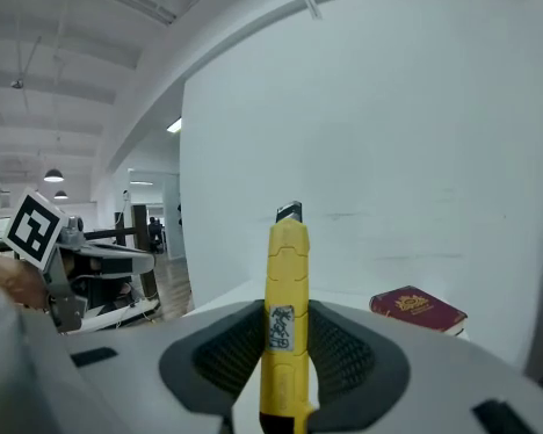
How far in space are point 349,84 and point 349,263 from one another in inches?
26.39

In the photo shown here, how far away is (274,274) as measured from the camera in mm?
110

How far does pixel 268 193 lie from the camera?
29.28 inches

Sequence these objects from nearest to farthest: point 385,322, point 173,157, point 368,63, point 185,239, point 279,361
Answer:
point 385,322 → point 279,361 → point 368,63 → point 185,239 → point 173,157

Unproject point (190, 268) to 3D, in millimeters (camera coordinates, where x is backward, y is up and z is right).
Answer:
(-1133, -352, -554)

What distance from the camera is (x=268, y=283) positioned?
0.11m

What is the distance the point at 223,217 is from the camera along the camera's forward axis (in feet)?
2.98

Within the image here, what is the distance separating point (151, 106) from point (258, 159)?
1.49 meters

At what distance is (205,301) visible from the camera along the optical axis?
1.07 m

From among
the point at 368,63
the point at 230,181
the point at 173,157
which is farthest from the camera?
the point at 173,157

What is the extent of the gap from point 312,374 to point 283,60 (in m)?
1.11

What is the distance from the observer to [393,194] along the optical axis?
48.3 centimetres

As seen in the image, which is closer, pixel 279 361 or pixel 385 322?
pixel 385 322

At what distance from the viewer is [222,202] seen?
2.973ft

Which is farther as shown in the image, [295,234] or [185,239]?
[185,239]

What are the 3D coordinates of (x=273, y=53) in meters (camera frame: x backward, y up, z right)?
(-0.688, 0.814, -0.007)

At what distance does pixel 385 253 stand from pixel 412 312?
0.22 m

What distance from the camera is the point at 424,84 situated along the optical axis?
38.1 cm

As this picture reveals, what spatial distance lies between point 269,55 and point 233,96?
288 mm

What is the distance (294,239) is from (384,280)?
1.873 feet

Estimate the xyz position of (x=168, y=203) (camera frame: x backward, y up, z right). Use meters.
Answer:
(-4.461, 0.357, -2.801)

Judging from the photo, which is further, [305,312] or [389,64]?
[389,64]

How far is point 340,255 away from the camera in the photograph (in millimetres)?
590
